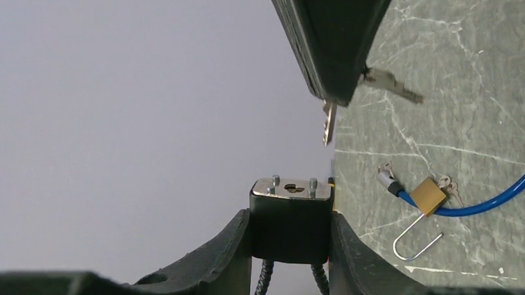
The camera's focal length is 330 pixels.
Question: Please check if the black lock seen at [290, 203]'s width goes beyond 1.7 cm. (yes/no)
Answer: Yes

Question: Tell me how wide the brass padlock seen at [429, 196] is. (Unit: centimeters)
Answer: 4.5

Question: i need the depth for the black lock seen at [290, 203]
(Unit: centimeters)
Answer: 12.9

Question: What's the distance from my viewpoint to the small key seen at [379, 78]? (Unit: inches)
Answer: 5.4

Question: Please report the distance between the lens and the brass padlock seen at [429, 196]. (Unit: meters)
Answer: 0.533

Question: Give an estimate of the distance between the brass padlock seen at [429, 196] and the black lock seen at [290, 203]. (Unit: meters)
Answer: 0.452

